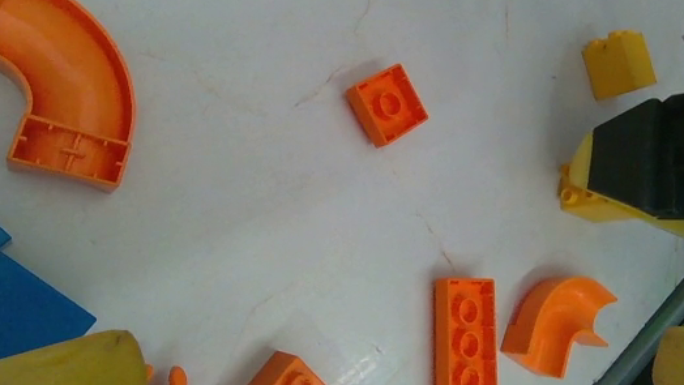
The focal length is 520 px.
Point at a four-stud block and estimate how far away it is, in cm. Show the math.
Pixel: (389, 106)
Opposite edges: (372, 77), (401, 135)
Apparent size = sqrt((401 - 372)^2 + (135 - 77)^2) = 65 px
True size ≈ 3.2 cm
Distance from the camera = focal length * true size / apparent size = 520 * 3.2 / 65 = 25.6 cm
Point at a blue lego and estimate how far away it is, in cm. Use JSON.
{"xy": [16, 308], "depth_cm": 13.6}
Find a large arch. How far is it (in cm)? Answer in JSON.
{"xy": [68, 75], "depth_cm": 17.3}
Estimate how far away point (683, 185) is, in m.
0.26
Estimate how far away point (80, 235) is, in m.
0.17
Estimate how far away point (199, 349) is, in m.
0.19
